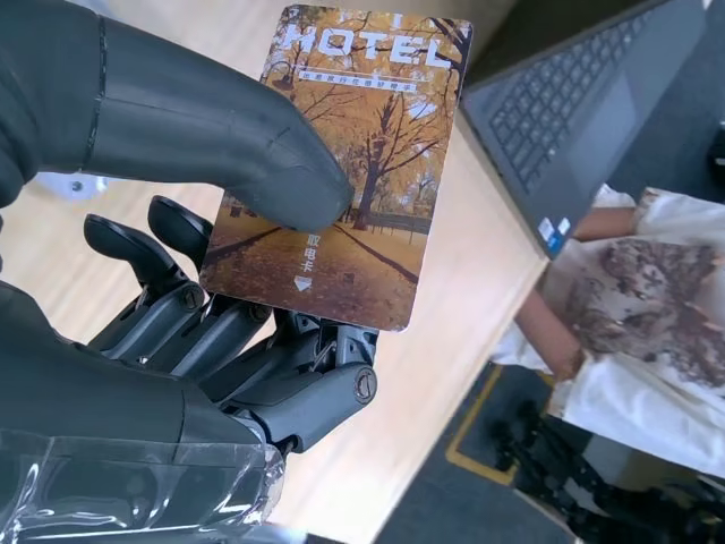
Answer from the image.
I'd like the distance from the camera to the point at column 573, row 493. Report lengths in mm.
about 2027 mm
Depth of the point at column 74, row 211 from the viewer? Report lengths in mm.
about 274 mm
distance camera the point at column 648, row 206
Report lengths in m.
about 0.874 m
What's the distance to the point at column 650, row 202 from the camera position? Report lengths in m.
about 0.879 m
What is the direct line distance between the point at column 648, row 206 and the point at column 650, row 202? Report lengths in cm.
about 1.1 cm
